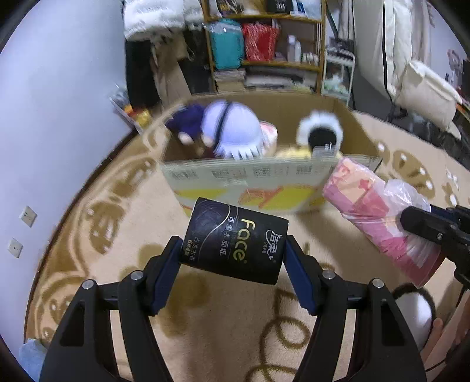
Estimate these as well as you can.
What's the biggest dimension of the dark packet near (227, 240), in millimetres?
It's 62 mm long.

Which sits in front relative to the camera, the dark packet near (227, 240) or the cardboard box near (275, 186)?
Going with the dark packet.

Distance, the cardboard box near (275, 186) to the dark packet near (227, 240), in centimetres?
The distance is about 10.1 cm.

